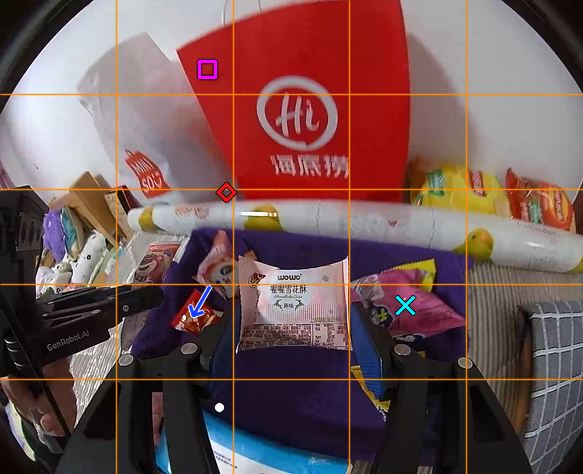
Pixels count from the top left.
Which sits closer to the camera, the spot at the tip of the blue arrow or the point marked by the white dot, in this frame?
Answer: The point marked by the white dot
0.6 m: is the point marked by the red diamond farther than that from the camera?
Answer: No
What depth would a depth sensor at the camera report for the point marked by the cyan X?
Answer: About 0.156 m
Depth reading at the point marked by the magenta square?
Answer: About 0.165 m
